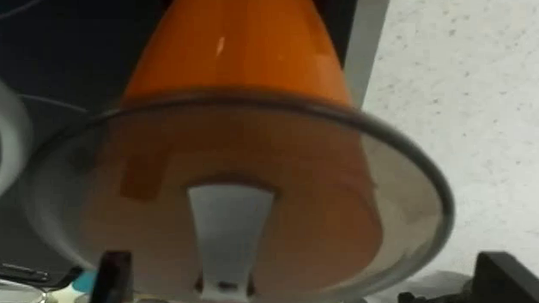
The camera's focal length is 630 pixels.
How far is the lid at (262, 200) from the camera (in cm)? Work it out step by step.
Physical span ≈ 10.5 cm
Endpoints: (25, 176), (451, 220)
Span in the image = √((451 - 25)² + (220 - 176)²) = 428 px
Distance from the camera = focal length · physical span / span in the image = 630 · 10.5 / 428 = 15.5 cm
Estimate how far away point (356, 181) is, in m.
0.14
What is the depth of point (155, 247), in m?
0.17
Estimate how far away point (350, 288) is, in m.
0.18
